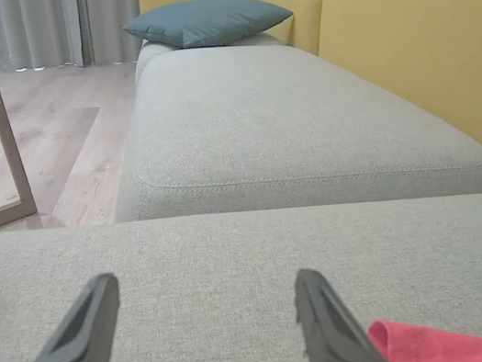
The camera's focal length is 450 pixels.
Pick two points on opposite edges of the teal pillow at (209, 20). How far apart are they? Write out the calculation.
Real span ~ 65.1 cm
Opposite edges: (124, 27), (291, 14)
Span in pixels = sqrt((291 - 124)**2 + (27 - 14)**2) = 168 px
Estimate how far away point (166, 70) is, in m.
1.18
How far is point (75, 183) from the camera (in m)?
1.49
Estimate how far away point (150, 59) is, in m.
1.60
